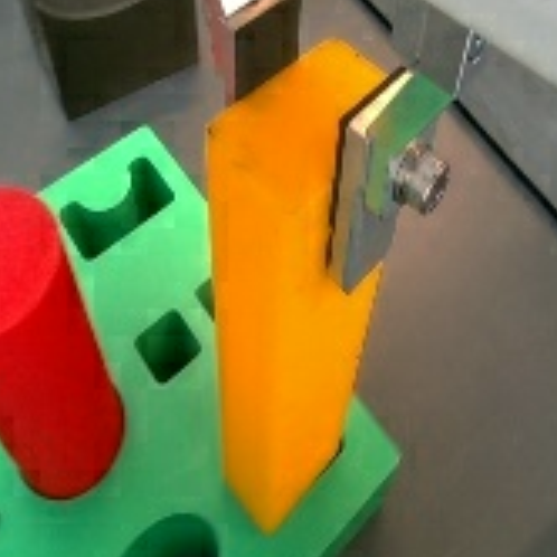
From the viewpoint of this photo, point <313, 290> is 14.7 centimetres away.
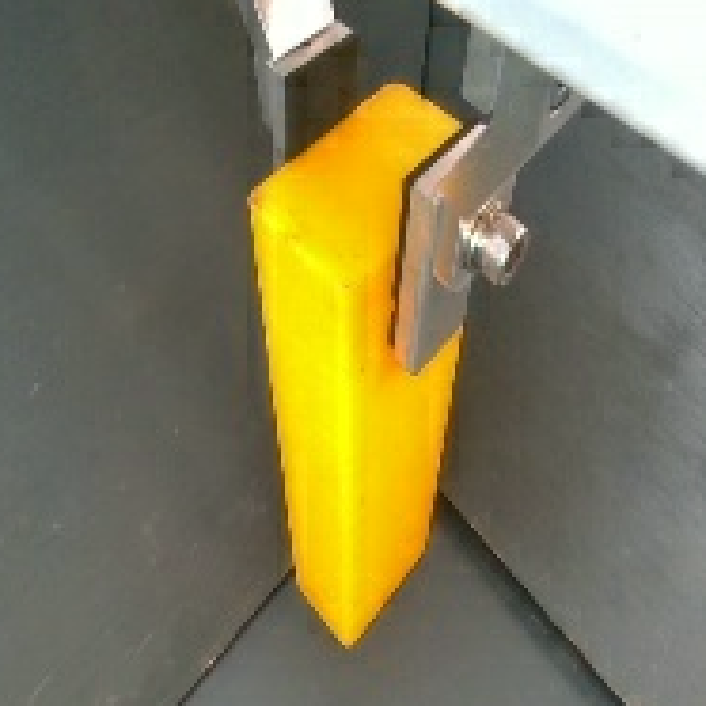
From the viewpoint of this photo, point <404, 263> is 13.2 centimetres away.
